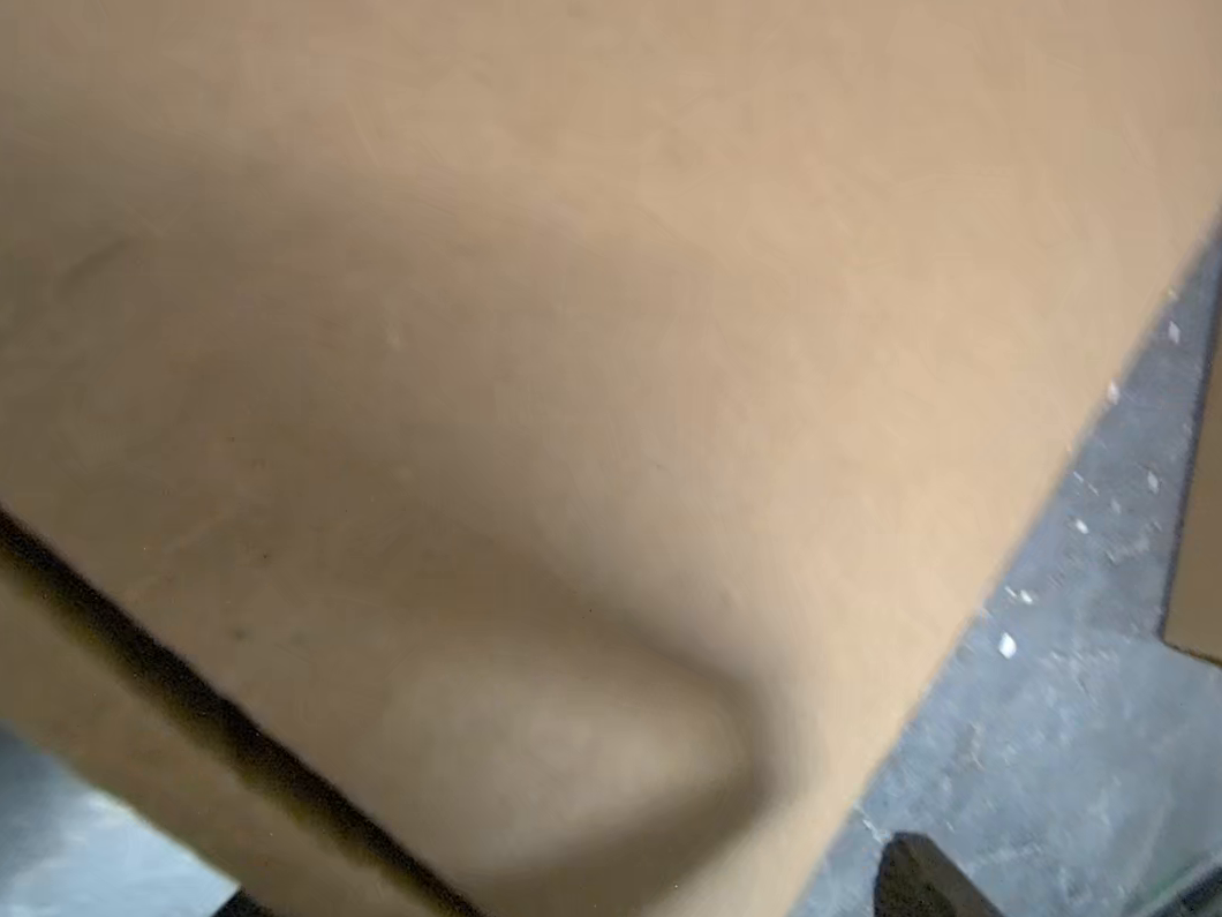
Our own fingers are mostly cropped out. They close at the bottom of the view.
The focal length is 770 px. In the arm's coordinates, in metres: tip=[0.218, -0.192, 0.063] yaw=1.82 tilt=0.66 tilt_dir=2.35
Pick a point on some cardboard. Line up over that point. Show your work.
Cardboard: at (507, 231)
Going straight down, the gripper lands at: (595, 900)
Offset right in the image ≈ -0.010 m
Offset up in the image ≈ 0.074 m
Image right, in the arm's axes = (cos(yaw), sin(yaw)) = (cos(1.82), sin(1.82)) = (-0.247, 0.969)
Image up, in the arm's axes = (-sin(yaw), cos(yaw)) = (-0.969, -0.247)
Move = offset right × image right + offset up × image up = -0.010 × (-0.247, 0.969) + 0.074 × (-0.969, -0.247) = (-0.069, -0.028) m
Target = tip + move = (0.218, -0.192) + (-0.069, -0.028) = (0.149, -0.220) m
Length of the move = √((-0.069)² + (-0.028)²) = 0.074 m
Lined up before moving (within 0.02 m)? 0.074 ≥ 0.02, so no
